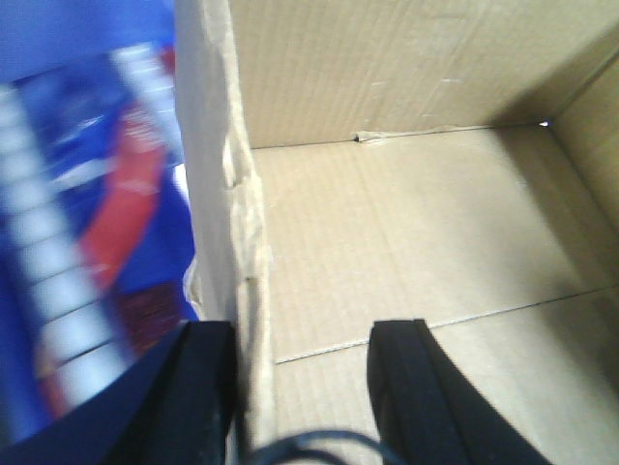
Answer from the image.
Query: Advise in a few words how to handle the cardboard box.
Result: Grip a wall gently; avoid crushing it.
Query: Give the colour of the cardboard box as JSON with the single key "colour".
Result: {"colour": "light brown"}
Query: Which of these two is further from the camera: the open carton near <406, 223>, the surface at <221, 93>? Answer in a sentence.
Result: The farther one is the open carton near <406, 223>.
Query: How much deeper does the surface at <331, 308> sit in the image than the surface at <448, 451>? Tell me briefly.
Result: Around 0.226 m deeper.
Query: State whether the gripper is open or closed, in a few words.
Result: It is open.
